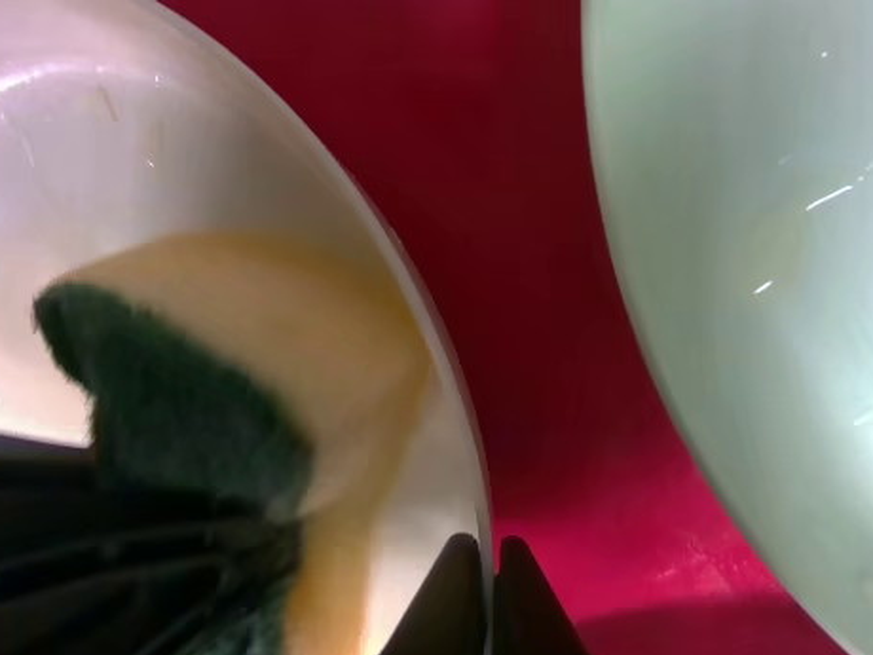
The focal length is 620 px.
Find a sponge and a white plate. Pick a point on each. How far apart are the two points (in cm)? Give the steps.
Sponge: at (238, 348), depth ≈ 9.8 cm
White plate: at (86, 135), depth ≈ 11.9 cm
Difference in the image plane ≈ 5.6 cm
Depth difference = 11.9 − 9.8 = 2.1 cm
Total distance = √(difference in the image plane² + depth difference²) = √(5.6² + 2.1²) = 6.0 cm
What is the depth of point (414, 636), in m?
0.06
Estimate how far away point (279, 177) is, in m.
0.11
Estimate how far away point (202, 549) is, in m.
0.10
